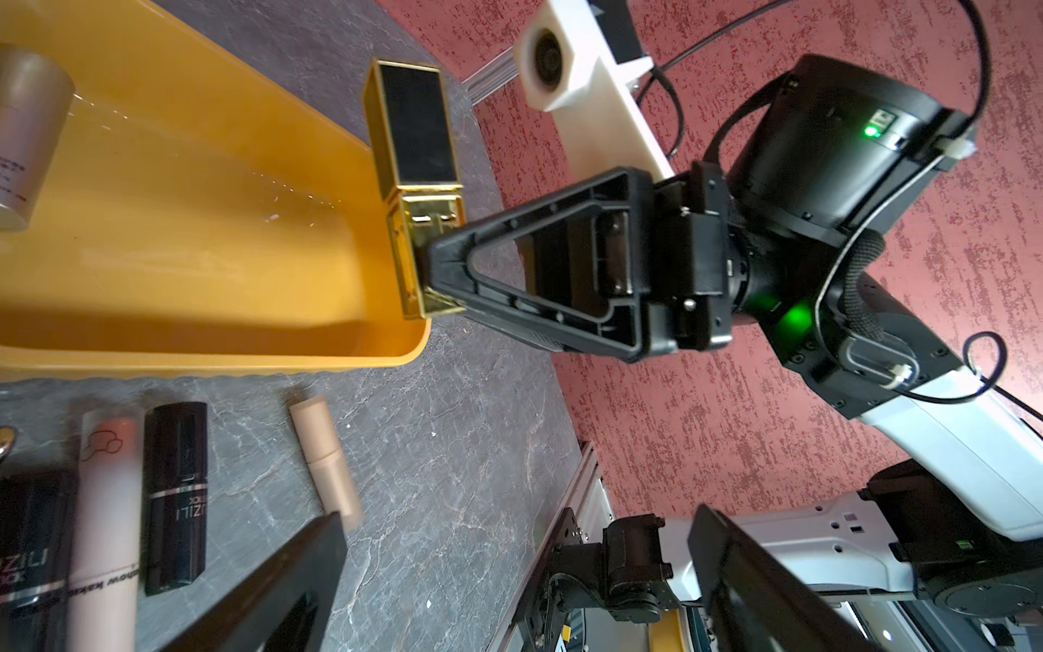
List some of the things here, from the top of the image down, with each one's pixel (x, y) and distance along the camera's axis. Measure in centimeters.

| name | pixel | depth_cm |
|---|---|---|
| yellow plastic tray | [193, 215] | 21.7 |
| beige cosmetic tube | [316, 434] | 23.4 |
| black lipstick tube | [176, 452] | 17.1 |
| pink lip gloss tube | [103, 583] | 14.1 |

